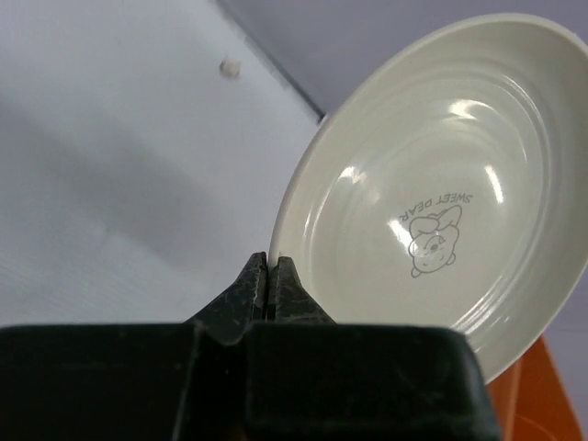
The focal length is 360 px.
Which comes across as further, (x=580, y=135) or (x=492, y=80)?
(x=580, y=135)

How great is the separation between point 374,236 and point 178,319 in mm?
215

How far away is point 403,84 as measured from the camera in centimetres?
13.6

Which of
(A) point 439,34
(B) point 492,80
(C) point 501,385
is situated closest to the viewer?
(A) point 439,34

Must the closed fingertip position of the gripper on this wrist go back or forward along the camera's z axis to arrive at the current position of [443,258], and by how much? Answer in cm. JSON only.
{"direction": "forward", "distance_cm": 4.6}

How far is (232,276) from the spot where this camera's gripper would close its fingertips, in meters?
0.221

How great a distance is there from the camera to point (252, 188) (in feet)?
1.308

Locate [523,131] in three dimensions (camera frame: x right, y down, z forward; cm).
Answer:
(11.5, -4.5, 17.3)

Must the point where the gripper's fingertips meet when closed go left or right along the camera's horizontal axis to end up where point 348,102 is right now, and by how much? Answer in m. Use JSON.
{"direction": "right", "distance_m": 0.026}

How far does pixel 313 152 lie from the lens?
0.410 feet

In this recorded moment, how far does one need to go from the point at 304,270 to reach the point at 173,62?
0.291m

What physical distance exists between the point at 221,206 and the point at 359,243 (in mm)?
224

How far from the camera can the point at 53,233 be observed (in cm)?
26.2

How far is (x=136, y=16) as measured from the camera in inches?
13.04

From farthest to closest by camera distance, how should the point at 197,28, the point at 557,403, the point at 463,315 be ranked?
the point at 557,403 > the point at 197,28 > the point at 463,315

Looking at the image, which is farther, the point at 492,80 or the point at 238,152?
the point at 238,152

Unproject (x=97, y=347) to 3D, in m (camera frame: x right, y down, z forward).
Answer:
(-0.018, 0.011, 0.033)

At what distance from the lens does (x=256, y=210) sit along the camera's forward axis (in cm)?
39.8

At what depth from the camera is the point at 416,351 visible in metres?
0.033

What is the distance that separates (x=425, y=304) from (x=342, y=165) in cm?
10.4

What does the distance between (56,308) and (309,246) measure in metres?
0.209

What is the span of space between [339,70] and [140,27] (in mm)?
247

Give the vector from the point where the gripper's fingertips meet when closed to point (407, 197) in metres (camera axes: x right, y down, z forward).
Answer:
(0.062, -0.029, 0.021)

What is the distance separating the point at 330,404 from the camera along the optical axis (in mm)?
30

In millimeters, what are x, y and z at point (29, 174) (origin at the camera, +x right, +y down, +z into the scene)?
(-185, -36, 257)

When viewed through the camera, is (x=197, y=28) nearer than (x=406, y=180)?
No

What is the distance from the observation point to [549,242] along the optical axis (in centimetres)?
20.6
